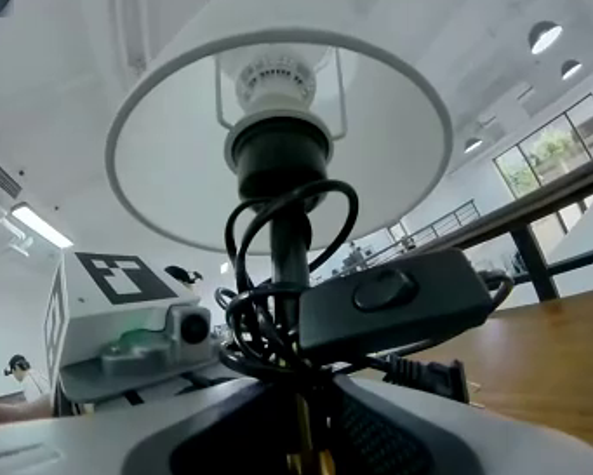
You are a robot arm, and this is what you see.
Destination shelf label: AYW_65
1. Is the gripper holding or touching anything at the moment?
It appears to be gripping the lamp by its stem, near the bundled cord.
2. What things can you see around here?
There is a lamp with a pale shade, a black cord with a switch and plug, a white device with a black-and-white marker, a wooden surface, ceiling lights, windows, a railing and a person in the background.
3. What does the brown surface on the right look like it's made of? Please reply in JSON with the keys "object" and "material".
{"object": "brown surface", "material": "wood"}
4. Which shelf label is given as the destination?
The destination shelf label is AYW_65.
5. I'm trying to figure out if pixel <560, 268> or the switch at <390, 301> is closer to the camera. Which?
It's the switch at <390, 301>.
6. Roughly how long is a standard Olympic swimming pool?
50 metres
